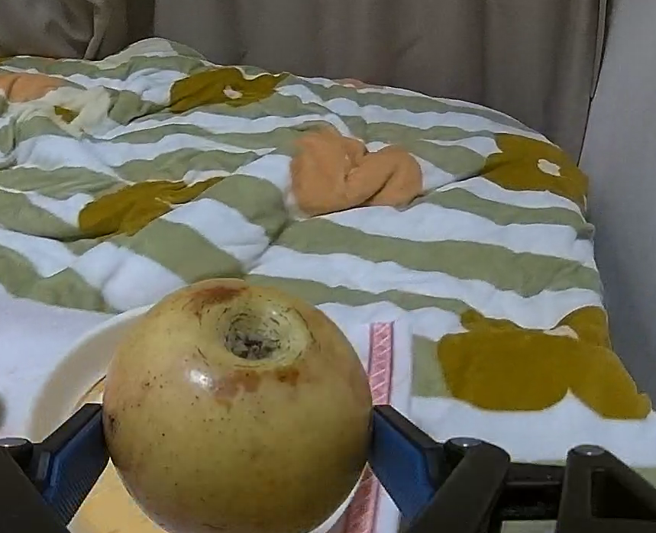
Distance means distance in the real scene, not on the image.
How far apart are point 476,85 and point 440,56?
0.409ft

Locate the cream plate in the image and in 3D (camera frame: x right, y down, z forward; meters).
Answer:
[63,378], at (-0.165, 0.071, 0.327)

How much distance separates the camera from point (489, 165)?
0.99 m

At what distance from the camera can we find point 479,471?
0.287ft

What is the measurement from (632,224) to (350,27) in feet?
2.60

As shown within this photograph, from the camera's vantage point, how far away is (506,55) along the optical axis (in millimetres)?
1316

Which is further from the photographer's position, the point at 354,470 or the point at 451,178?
the point at 451,178

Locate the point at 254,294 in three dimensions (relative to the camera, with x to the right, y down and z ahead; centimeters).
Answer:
(-1.6, 0.6, 12.7)

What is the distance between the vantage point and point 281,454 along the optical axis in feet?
0.35

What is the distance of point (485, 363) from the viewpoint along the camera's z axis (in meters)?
0.54

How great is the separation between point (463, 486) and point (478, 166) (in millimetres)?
949

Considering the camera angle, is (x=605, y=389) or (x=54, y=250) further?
(x=54, y=250)

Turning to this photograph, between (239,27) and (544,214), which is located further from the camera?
(239,27)

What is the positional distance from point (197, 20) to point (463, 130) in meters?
0.74

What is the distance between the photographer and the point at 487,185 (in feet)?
3.09

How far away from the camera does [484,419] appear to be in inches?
19.53

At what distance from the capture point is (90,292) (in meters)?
0.64

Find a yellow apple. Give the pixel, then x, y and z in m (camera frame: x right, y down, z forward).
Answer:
(238,412), at (-0.017, 0.028, 0.106)

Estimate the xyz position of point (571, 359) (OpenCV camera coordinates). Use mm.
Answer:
(242, 88, 520)
